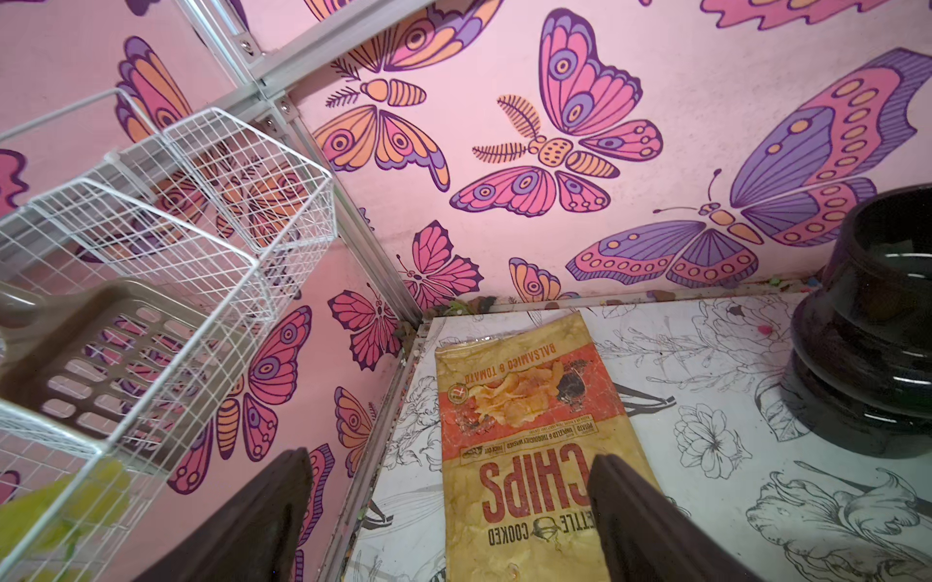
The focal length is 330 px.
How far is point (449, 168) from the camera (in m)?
0.43
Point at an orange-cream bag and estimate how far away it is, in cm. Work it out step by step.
Location: (532, 411)
Endpoints: (442, 454), (639, 444)
Apparent size = √((639 − 442)² + (454 − 444)²) = 197 px
Physical size ≈ 21.1 cm
Depth = focal length × physical size ÷ apparent size = 330 × 21.1 ÷ 197 = 35.3 cm
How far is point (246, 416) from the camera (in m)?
0.36
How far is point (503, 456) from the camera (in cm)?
35.7
